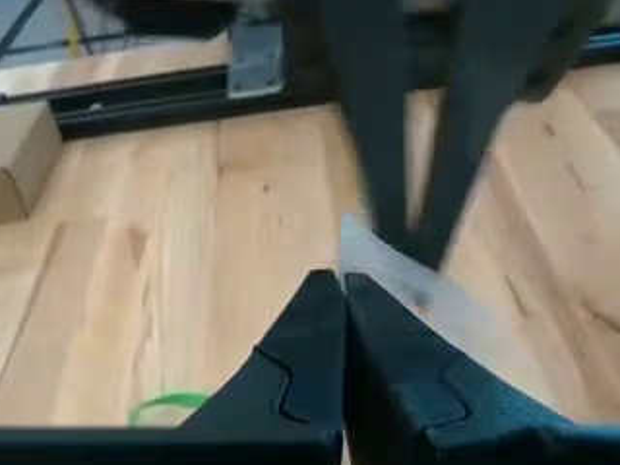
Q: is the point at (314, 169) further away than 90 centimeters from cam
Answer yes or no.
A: No
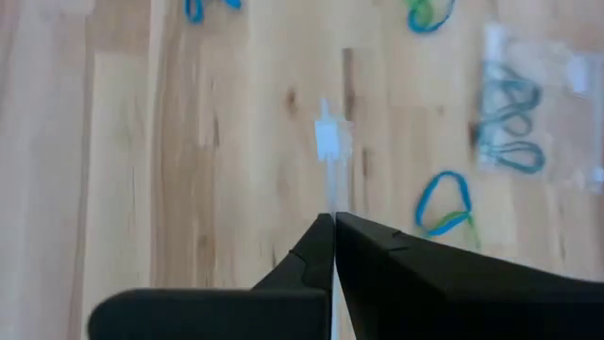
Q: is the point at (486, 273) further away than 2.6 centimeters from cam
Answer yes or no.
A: Yes
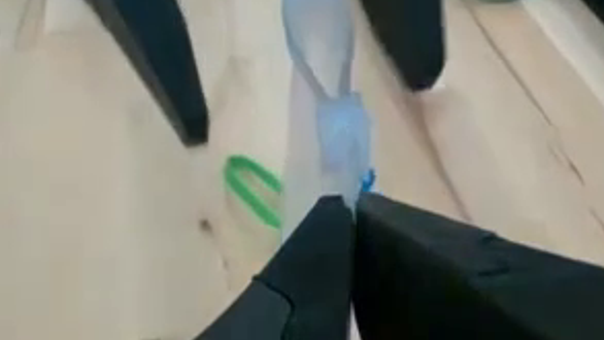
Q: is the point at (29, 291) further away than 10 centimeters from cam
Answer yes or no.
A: Yes
